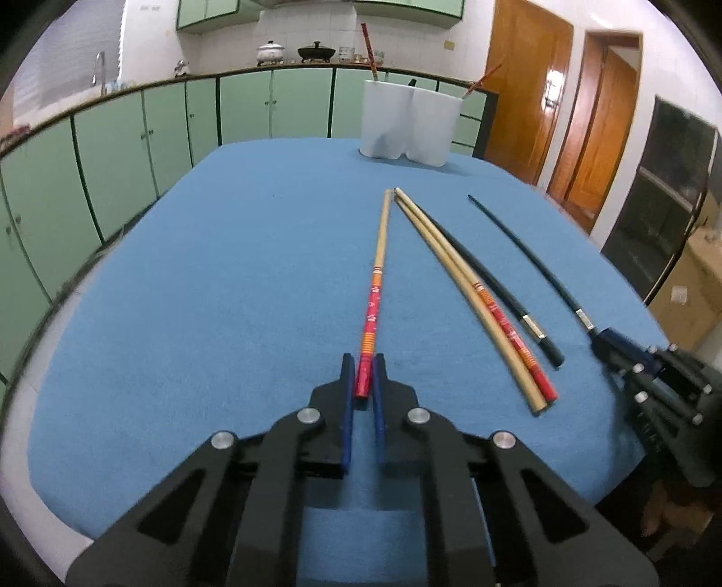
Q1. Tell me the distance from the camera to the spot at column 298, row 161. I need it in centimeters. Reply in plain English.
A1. The distance between the lens and the spot at column 298, row 161 is 34.4 centimeters.

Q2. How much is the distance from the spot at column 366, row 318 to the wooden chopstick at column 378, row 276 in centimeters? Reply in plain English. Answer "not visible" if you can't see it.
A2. The vector from the spot at column 366, row 318 to the wooden chopstick at column 378, row 276 has a length of 3.6 centimeters.

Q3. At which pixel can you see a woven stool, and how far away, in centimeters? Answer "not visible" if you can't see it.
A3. not visible

